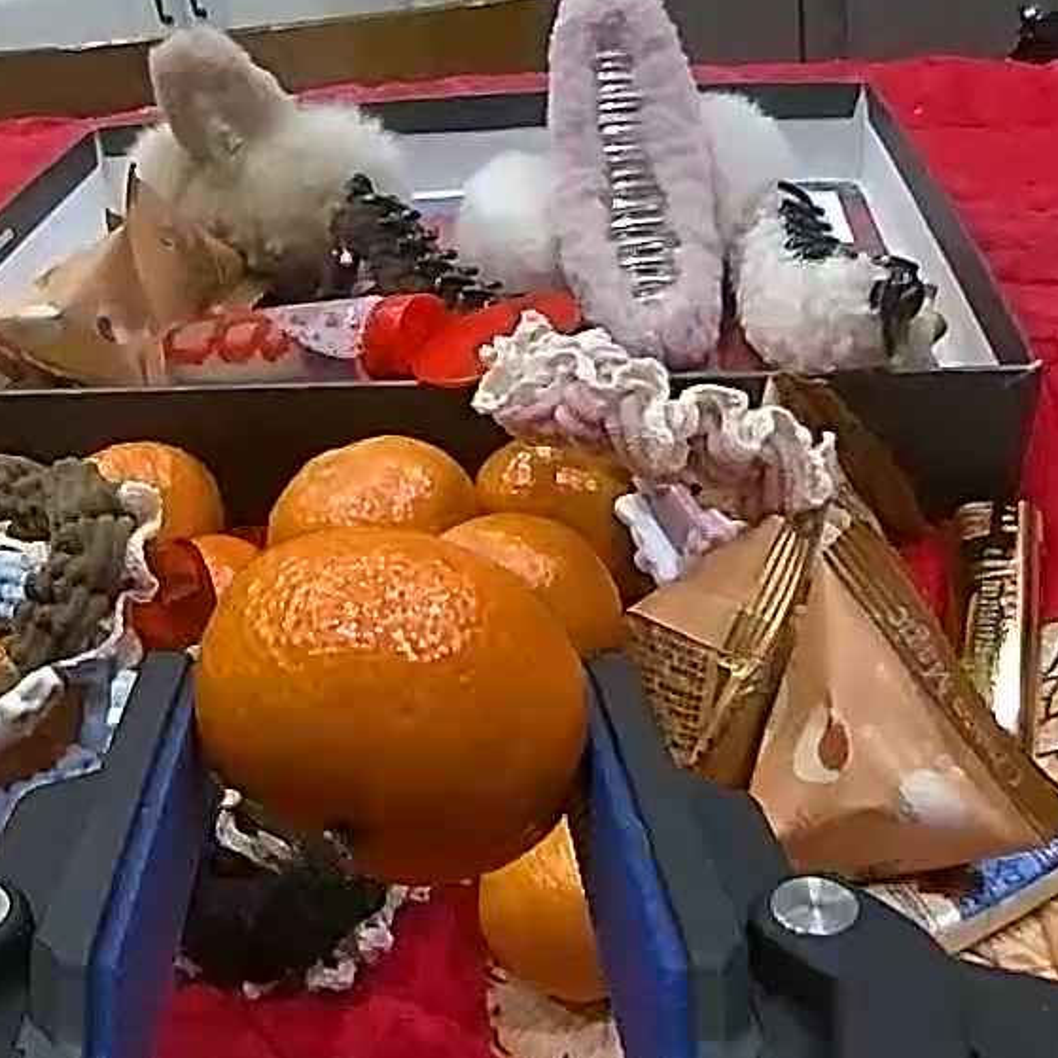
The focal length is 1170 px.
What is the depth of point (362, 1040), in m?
0.162
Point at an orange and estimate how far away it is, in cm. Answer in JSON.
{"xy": [388, 687], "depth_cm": 9.8}
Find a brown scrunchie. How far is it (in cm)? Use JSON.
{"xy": [63, 508], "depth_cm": 20.0}
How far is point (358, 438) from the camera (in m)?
0.259
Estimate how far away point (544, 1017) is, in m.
0.161
